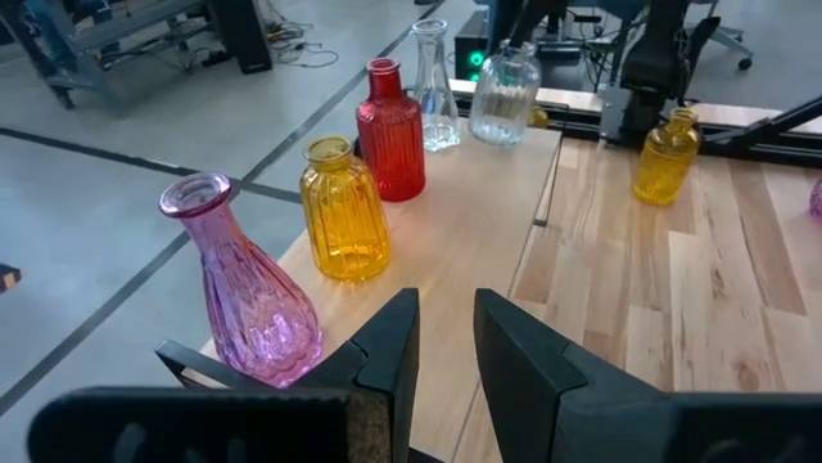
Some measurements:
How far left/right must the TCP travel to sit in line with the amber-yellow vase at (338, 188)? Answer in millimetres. 64 millimetres to the left
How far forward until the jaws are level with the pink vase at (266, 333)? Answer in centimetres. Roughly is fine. 12 centimetres
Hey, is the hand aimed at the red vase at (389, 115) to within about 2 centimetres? No
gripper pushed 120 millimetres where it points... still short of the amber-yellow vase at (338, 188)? Yes
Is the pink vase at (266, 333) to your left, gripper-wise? Yes
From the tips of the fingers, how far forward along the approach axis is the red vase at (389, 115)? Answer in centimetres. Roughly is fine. 27 centimetres
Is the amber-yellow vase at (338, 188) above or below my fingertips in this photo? Above
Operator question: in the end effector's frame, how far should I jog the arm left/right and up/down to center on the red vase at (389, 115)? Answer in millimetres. 32 millimetres to the left and 31 millimetres up
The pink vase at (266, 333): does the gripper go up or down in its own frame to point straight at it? Down
